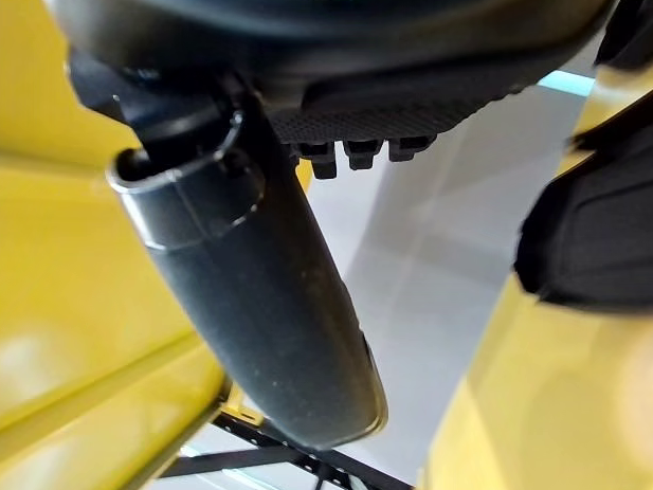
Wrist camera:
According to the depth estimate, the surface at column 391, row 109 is 2.5 inches from the camera.
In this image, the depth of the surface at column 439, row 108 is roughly 2.5 inches.
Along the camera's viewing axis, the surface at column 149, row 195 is 1.9 inches out.
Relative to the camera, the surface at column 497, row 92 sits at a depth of 2.4 inches.
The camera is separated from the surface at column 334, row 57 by 2.1 inches.
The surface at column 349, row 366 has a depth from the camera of 2.5 inches.
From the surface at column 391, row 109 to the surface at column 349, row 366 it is 2.0 inches.
